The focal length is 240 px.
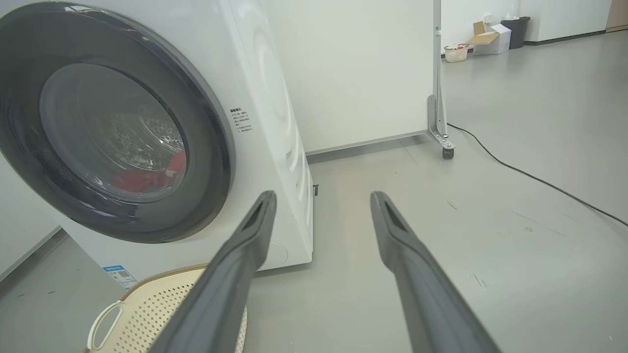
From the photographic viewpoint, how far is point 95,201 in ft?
1.644

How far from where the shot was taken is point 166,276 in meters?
0.554

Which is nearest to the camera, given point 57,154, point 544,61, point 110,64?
point 110,64

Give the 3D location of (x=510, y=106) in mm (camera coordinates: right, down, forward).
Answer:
(1014, -446, 1197)

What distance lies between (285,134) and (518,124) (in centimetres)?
107.2

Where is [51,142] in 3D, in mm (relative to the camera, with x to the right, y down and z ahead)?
(-529, -102, 462)

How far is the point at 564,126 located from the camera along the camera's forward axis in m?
0.922

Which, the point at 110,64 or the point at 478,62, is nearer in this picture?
the point at 110,64

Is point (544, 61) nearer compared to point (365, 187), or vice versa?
point (365, 187)

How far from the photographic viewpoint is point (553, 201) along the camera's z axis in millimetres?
633

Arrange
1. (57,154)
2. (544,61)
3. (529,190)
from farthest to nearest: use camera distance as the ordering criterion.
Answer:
(544,61) > (529,190) > (57,154)

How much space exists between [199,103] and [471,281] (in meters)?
0.637

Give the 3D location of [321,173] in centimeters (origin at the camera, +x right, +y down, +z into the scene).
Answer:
(3.9, -9.0, 108.0)

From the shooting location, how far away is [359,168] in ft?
3.400

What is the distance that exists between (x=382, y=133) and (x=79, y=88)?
95.5cm

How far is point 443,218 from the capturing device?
0.687 meters

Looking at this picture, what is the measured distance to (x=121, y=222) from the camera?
0.500 meters

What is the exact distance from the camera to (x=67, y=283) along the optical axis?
0.827m

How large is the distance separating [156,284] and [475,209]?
867 mm

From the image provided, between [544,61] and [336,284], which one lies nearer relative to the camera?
[336,284]

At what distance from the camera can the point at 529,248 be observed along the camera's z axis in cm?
54.0

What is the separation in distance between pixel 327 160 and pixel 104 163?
33.35 inches

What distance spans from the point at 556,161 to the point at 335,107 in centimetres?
78.9
